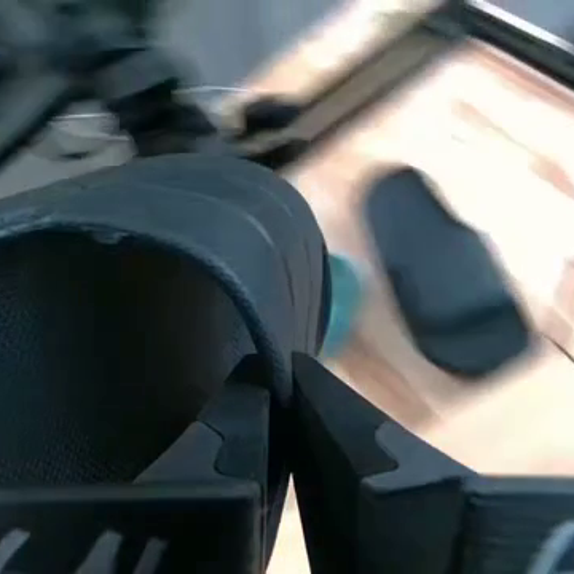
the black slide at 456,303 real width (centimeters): 8.6
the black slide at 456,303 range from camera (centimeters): 43.5
